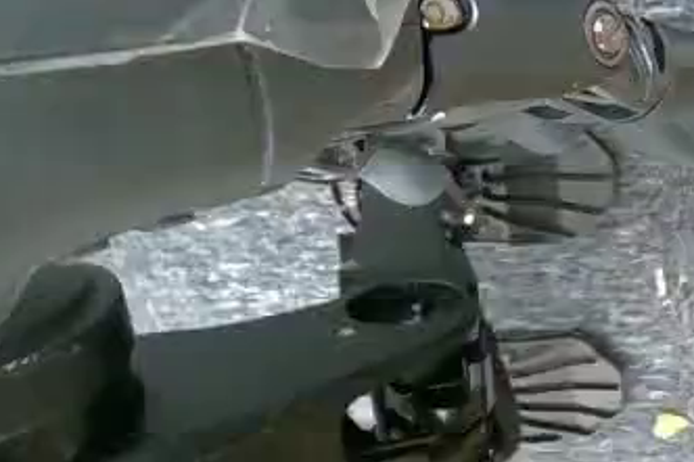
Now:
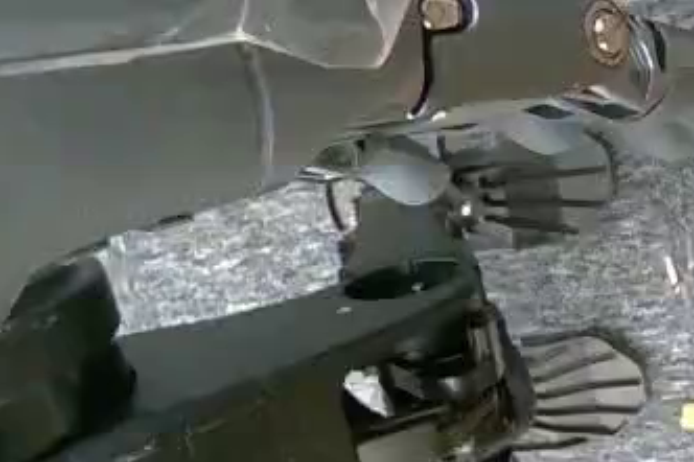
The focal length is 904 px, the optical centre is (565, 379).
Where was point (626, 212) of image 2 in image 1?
[623, 220]
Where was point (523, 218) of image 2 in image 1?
[521, 216]
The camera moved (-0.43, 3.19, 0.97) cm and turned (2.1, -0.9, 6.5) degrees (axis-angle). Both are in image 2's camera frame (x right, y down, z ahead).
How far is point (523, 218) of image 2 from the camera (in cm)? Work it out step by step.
Same point in image 1: (521, 216)
Lens distortion: small
Without the rotation = (521, 216) rotated by (-2.1, 0.9, -6.5) degrees = (519, 255)
Shift in y = 255 − 218 = 37 px
Pixels from centre = 255 − 379 = -124 px
Depth = (focal length × move down − pixels from centre × move ahead) / shift = (904 × 3.19 − (-124) × 0.97) / 37 = (2883.76 − (-120.28)) / 37 = 3004.04 / 37 = 81.2 cm
